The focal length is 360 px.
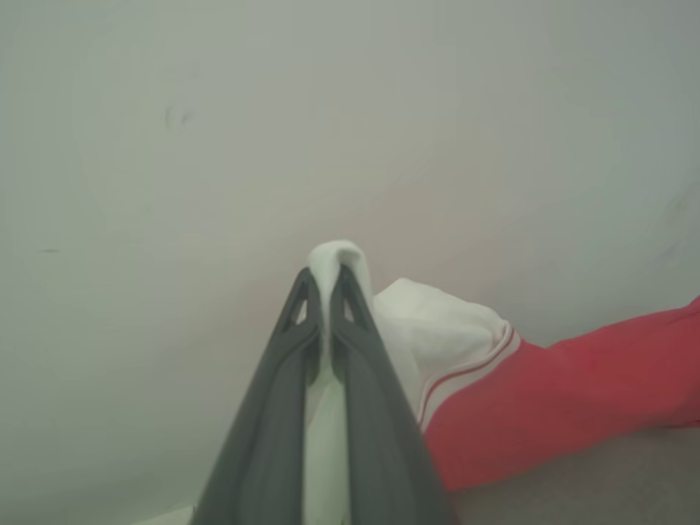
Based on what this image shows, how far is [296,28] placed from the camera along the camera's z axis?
10.20 inches

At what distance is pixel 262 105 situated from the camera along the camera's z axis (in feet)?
0.893

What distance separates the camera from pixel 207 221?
29.4 centimetres

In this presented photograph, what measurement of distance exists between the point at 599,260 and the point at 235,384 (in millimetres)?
468

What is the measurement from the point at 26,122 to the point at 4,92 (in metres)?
0.022

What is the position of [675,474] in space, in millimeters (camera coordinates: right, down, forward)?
(267, 175, 291)

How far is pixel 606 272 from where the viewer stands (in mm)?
477

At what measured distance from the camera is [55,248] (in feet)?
0.874

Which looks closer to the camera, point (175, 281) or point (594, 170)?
point (175, 281)

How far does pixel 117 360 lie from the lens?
31.9cm

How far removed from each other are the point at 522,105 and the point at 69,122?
384 mm

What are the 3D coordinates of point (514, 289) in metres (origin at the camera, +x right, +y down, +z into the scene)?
(0.197, 0.031, 0.434)

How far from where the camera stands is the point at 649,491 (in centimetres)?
27.7

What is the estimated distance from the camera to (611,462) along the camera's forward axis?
305 millimetres

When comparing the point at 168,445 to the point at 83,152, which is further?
the point at 168,445

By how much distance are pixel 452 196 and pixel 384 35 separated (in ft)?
0.521

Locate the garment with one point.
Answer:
[602,387]

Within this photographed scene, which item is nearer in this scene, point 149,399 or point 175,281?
point 175,281
